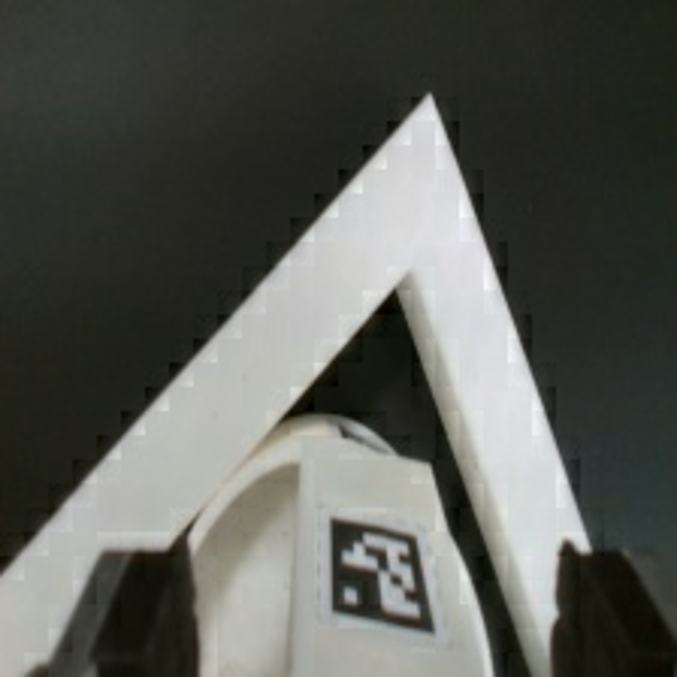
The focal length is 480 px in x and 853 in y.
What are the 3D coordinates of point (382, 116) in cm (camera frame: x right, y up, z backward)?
(1.3, 4.1, -16.0)

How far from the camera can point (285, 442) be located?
5.07 inches

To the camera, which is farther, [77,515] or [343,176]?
[343,176]

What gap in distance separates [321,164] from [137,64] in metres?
0.061

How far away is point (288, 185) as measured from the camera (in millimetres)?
157

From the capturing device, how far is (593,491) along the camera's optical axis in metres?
0.169

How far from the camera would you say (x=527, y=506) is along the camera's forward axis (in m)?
0.134

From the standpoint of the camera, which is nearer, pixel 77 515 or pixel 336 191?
pixel 77 515

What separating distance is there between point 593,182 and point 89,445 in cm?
17.6

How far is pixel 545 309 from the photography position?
0.167 metres

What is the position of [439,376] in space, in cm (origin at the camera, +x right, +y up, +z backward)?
(2.8, -0.7, -14.0)

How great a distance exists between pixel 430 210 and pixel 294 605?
0.238 feet

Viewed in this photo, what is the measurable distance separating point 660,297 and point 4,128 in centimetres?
22.1

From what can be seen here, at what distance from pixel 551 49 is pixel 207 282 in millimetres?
126

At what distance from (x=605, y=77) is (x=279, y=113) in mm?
114

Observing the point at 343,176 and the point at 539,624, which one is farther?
the point at 343,176

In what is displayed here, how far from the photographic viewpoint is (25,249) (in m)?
0.149

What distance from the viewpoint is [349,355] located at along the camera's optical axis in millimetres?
159

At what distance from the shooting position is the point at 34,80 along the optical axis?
149 millimetres

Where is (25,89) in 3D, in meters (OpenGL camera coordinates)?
(-0.099, 0.043, -0.148)

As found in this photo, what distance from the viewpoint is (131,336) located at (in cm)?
15.3
